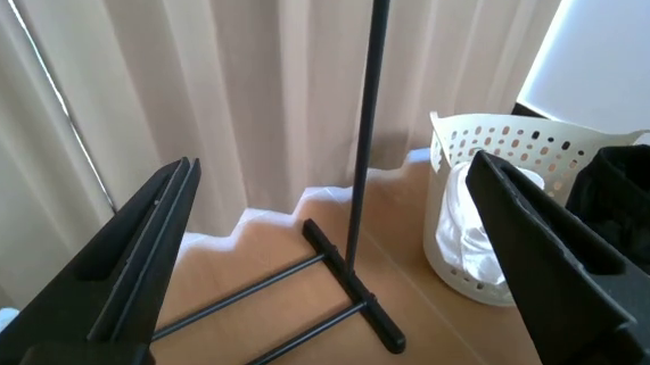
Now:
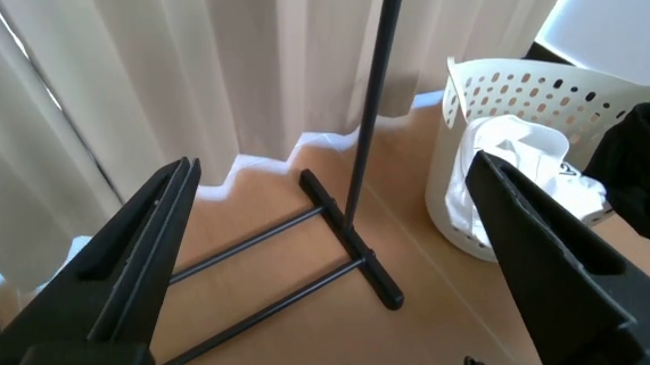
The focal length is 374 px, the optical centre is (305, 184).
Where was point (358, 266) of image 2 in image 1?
[359, 310]
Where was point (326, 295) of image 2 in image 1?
[329, 339]
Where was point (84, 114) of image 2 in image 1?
[110, 165]
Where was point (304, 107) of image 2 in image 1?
[306, 162]
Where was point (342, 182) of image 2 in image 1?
[342, 229]
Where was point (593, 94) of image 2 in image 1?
[568, 144]
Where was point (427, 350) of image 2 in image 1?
out of view
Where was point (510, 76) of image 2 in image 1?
[491, 129]
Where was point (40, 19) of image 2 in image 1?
[83, 85]
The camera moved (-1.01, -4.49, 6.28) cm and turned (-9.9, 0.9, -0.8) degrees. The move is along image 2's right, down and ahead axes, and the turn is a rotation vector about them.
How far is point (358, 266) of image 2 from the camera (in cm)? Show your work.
Same point in image 1: (359, 310)
Lens distortion: small
Without the rotation = (359, 310) rotated by (9.9, -0.9, 0.8) degrees = (350, 242)
Disparity in y = 242 - 266 = -24 px
Pixels from centre = 242 - 184 = 58 px
Depth = (focal length · move down - pixels from centre · move ahead) / disparity = (374 · (-4.49) - 58 · 6.28) / (-24) = (-1679.26 - 364.24) / (-24) = -2043.5 / (-24) = 85.1 cm
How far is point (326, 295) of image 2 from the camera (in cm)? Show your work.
Same point in image 1: (329, 339)
Lens distortion: small
Without the rotation = (329, 339) rotated by (9.9, -0.9, 0.8) degrees = (320, 268)
Disparity in y = 268 - 295 = -27 px
Pixels from centre = 268 - 184 = 84 px
Depth = (focal length · move down - pixels from centre · move ahead) / disparity = (374 · (-4.49) - 84 · 6.28) / (-27) = (-1679.26 - 527.52) / (-27) = -2206.78 / (-27) = 81.7 cm
